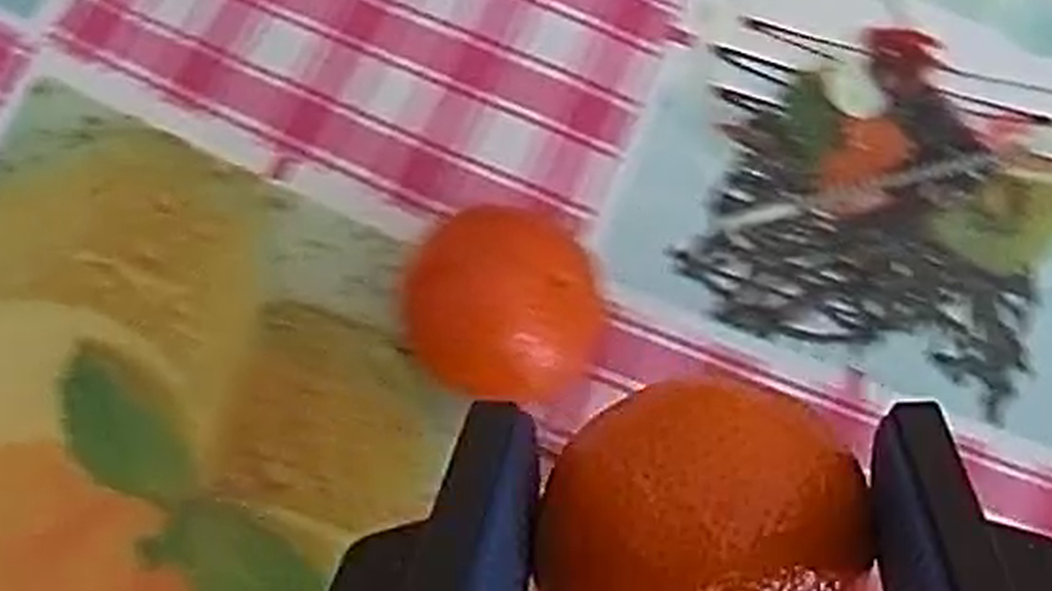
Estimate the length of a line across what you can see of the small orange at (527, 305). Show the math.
Physical span: about 3.5 cm
Opposite edges: (404, 294), (604, 313)
Span in the image = sqrt((604 - 404)^2 + (313 - 294)^2) = 201 px
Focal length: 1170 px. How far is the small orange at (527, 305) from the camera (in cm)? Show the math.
Distance from the camera = focal length * physical span / span in the image = 1170 * 3.5 / 201 = 20.4 cm
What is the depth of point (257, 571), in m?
0.19
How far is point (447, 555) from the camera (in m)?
0.09
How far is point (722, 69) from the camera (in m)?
0.26
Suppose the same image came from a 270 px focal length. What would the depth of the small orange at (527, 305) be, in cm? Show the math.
Distance from the camera = focal length * physical span / span in the image = 270 * 3.5 / 201 = 4.7 cm
